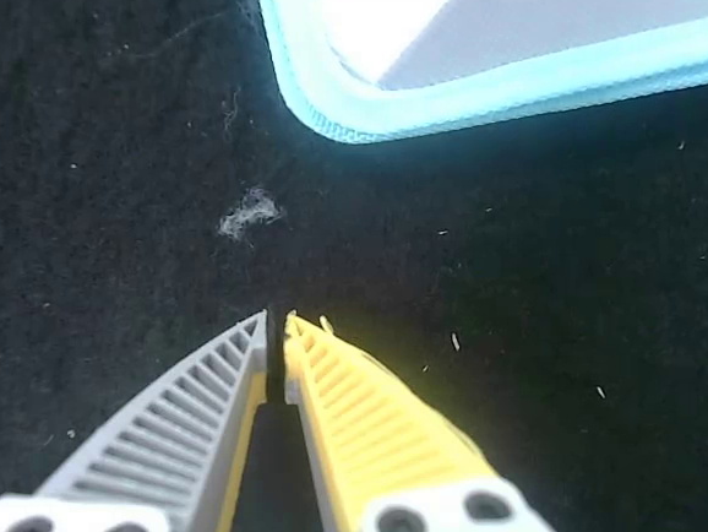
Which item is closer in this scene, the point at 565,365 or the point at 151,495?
the point at 151,495

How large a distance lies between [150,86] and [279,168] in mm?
42

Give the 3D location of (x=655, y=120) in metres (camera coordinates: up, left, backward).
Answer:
(0.042, -0.087, -0.164)

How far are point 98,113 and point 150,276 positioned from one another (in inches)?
1.85

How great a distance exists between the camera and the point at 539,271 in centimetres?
15.6

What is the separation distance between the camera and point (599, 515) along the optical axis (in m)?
0.15

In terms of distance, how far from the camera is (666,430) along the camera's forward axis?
154mm

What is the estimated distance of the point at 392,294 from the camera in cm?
15.1

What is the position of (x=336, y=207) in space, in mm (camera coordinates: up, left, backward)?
(16, 5, -152)

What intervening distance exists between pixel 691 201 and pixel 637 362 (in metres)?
0.05

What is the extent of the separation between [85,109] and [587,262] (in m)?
0.14

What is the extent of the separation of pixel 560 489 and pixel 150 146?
0.462 ft

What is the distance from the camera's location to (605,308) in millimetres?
156

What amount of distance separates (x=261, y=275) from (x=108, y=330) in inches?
1.62

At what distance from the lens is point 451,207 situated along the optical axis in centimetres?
15.6

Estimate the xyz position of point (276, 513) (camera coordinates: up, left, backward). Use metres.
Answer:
(-0.061, 0.019, -0.139)

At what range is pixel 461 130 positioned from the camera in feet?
0.52

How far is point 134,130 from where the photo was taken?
14.8 cm

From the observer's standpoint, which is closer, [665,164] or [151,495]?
[151,495]

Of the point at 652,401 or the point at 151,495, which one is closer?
the point at 151,495

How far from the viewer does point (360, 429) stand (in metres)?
0.09
